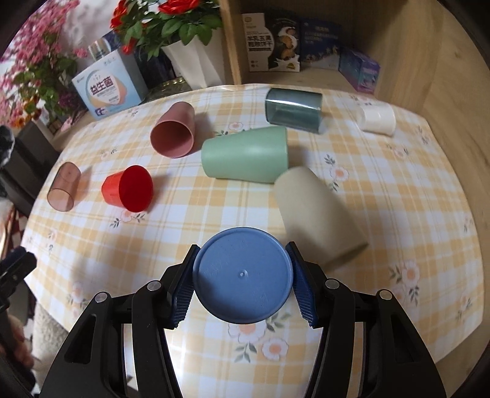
To reach the box at pixel x=358, y=68, the green cup at pixel x=254, y=155 would have to move horizontally in the image, toward the right.
Pushing the beige cup at pixel x=327, y=237 to the box at pixel x=358, y=68 moves it, in depth from the camera, farther
the depth move for the green cup at pixel x=254, y=155 to reach the box at pixel x=358, y=68, relative to the camera, is farther
In image terms, the vertical direction the beige cup at pixel x=327, y=237 must move to reach the box at pixel x=358, y=68 is up.
The answer for where the green cup at pixel x=254, y=155 is vertically in the image relative to the box at pixel x=358, y=68 is down.
